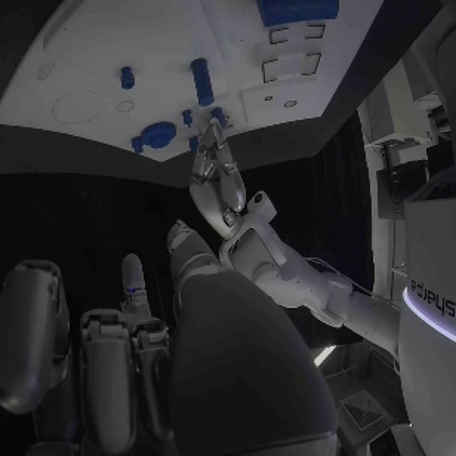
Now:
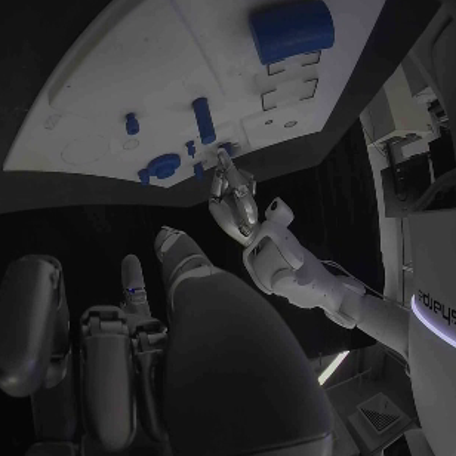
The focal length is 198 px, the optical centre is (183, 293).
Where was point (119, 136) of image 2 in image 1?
[113, 95]
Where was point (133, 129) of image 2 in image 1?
[128, 83]
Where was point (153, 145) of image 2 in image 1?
[148, 110]
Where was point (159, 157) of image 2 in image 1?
[153, 125]
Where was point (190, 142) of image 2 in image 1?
[187, 111]
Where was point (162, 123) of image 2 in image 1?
[158, 83]
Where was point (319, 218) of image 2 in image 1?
[312, 211]
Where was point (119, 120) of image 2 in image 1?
[114, 75]
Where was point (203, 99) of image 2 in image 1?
[203, 62]
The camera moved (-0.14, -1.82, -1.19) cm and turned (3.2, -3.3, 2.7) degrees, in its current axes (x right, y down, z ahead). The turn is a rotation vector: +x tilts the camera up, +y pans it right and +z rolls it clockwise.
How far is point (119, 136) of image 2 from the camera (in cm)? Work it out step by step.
In image 1: (113, 95)
Lens distortion: too large to triangulate
Depth by eye: about 21.3 cm
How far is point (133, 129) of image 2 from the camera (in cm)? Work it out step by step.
In image 1: (128, 83)
Lens distortion: too large to triangulate
Depth by eye: about 16.4 cm
